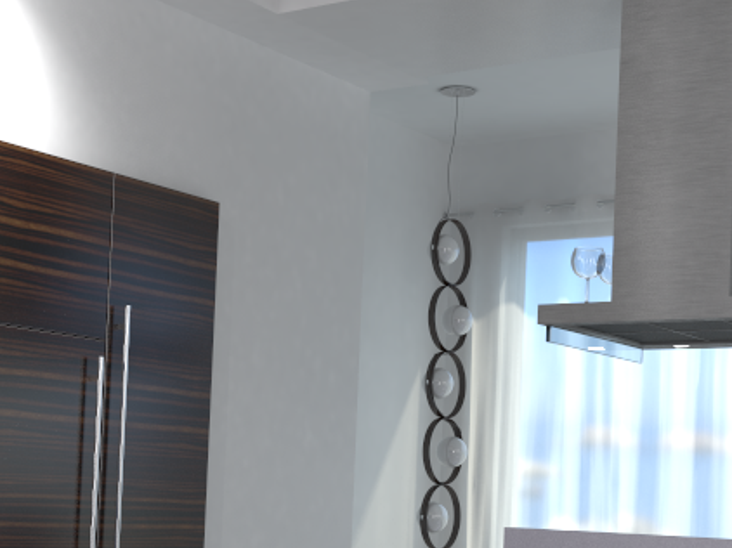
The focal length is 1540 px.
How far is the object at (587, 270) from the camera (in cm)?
556.4
